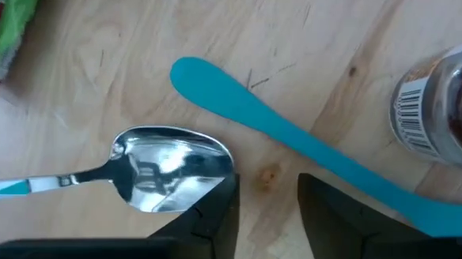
If I drag the teal handle near 305,138 straight toward the barcoded jar near 452,103, which way does it move in the image, right or left?
a: right b: left
a
Suppose a fan blew on the barcoded jar near 452,103 from the side that faces away from the centre of the picture. Which way would it get pushed, right or left?
a: left b: right
a
If you reflected this image in a mirror held along its bottom edge, would the reflection show the teal handle near 305,138 to the right or left of the spoon near 174,166?
a: right b: left
a
